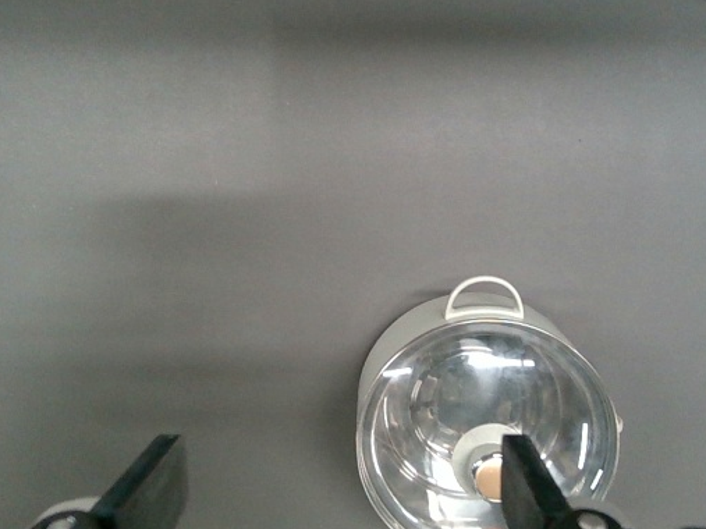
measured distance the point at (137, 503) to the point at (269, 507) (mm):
586
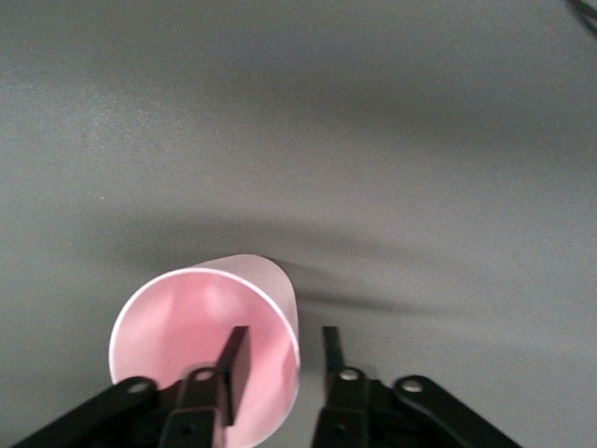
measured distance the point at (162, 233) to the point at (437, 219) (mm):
165
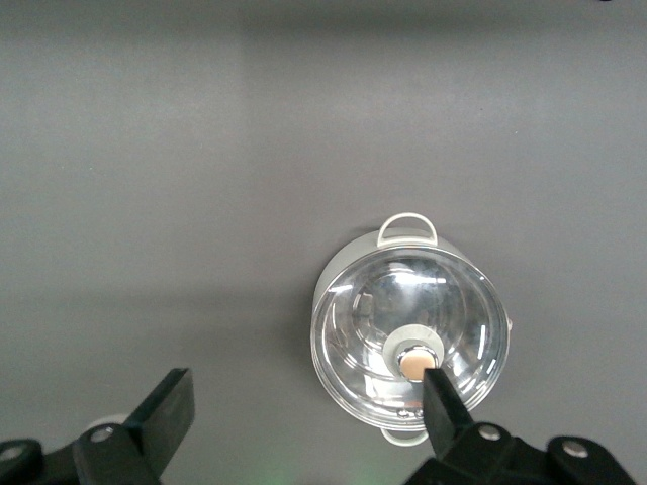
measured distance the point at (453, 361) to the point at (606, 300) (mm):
269
